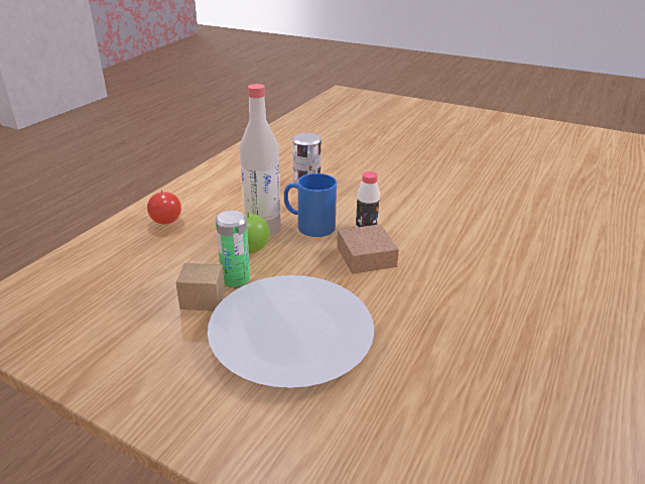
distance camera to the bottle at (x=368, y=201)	109 cm
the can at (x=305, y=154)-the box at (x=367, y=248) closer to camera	the box
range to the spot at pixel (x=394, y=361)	84 cm
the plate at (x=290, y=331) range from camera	88 cm
